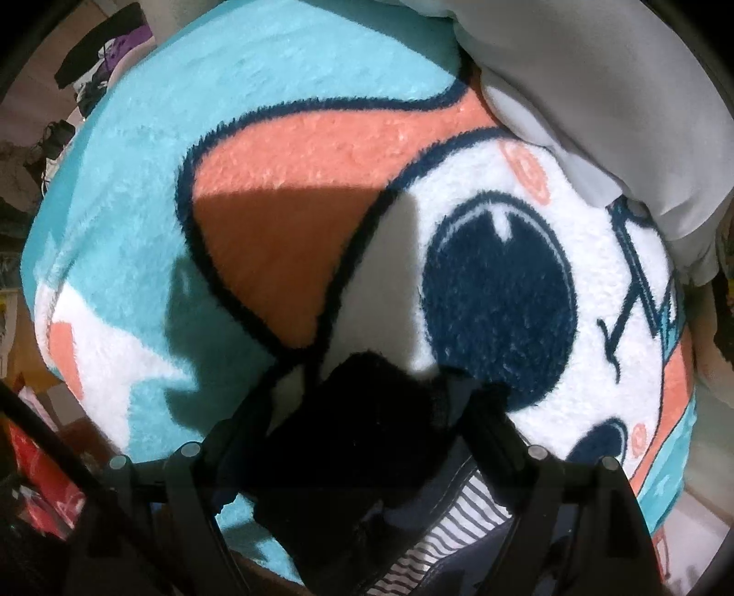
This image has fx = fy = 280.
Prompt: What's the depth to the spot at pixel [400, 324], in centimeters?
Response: About 11.0 centimeters from the camera.

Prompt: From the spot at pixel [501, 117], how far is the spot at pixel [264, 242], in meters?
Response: Estimated: 0.130 meters.

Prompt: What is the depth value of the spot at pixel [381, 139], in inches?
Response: Somewhere near 4.0 inches.

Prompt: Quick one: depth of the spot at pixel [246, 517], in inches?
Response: Depth: 4.7 inches.

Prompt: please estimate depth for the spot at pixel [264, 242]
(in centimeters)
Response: Close to 10.1 centimeters.

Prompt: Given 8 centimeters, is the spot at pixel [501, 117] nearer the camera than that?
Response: no

